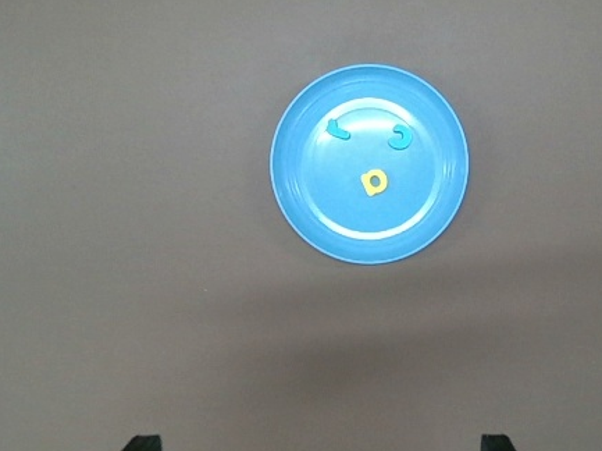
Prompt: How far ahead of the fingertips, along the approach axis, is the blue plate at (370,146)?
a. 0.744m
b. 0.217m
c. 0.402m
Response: c. 0.402m

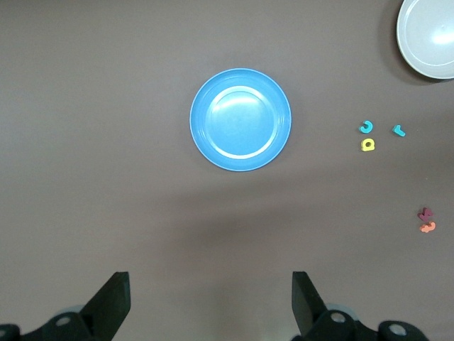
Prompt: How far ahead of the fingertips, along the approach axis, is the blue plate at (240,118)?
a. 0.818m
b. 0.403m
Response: b. 0.403m

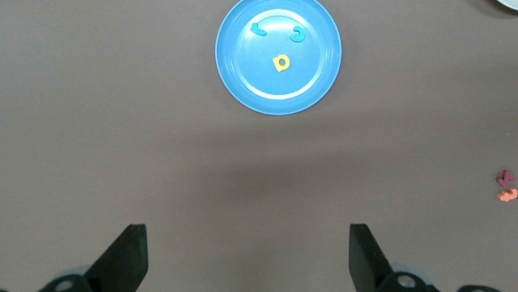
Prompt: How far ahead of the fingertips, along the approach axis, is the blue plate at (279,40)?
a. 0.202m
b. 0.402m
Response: b. 0.402m

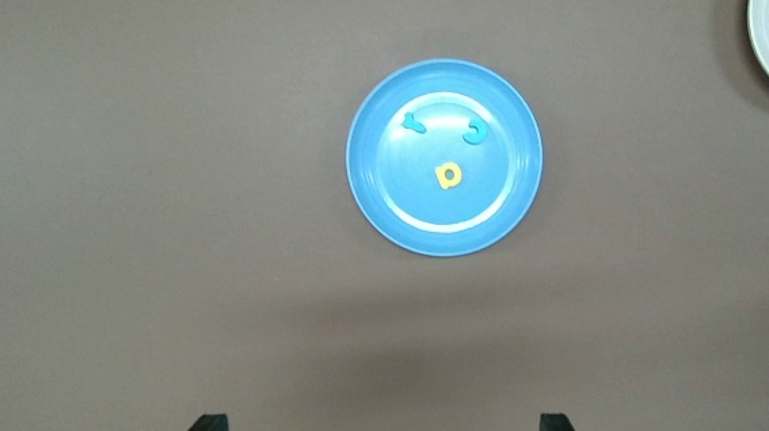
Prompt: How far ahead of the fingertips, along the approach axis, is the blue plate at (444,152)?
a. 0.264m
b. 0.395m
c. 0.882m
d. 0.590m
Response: b. 0.395m

